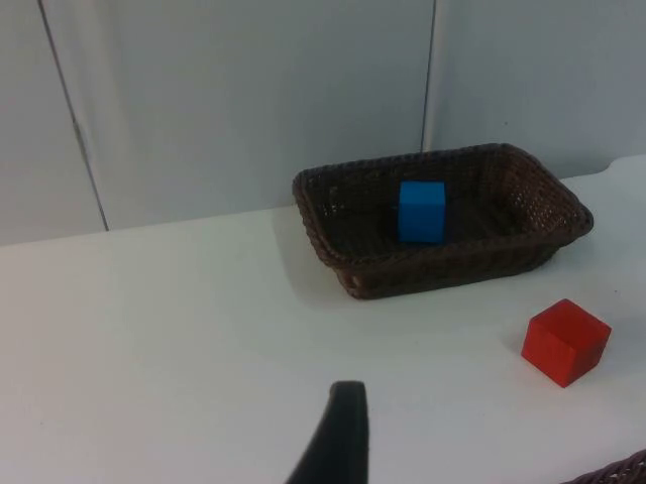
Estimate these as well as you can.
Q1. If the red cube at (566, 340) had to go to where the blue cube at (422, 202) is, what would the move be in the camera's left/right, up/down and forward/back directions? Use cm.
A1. left 10.3, then up 13.0, then forward 13.0

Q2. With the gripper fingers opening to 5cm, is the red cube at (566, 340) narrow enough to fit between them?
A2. Nope

